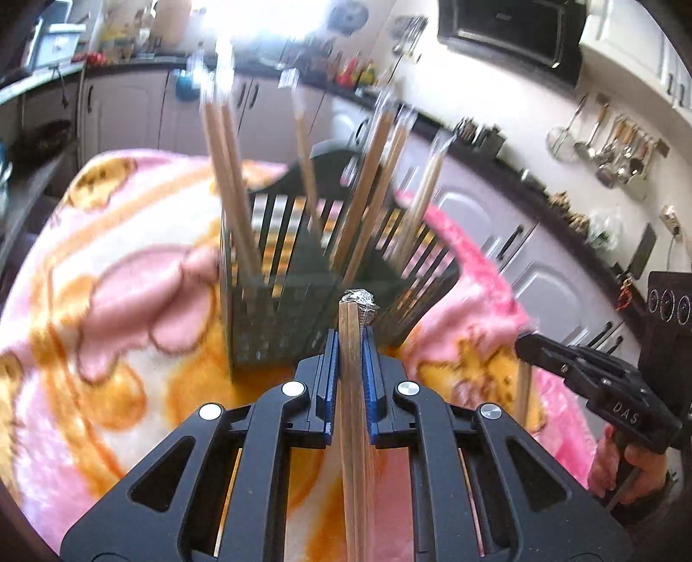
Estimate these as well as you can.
Query: Checking: how far is the point at (193,171) from the point at (272,239), in centimetres? A rough figure will do. Answer in JSON.
Result: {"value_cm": 31}
Query: What's the camera's distance to the point at (430,91), in centimetres? A rough figure will do. Answer in JSON.
Result: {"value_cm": 128}
Query: Camera-to-point at (566,295) range, in centimetres? A rough figure will do. Answer in JSON.
Result: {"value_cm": 55}
Query: Need depth of the point at (325,225) from the camera. (Unit: centimetres) A rough figure will do. Answer in JSON.
Result: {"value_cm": 21}
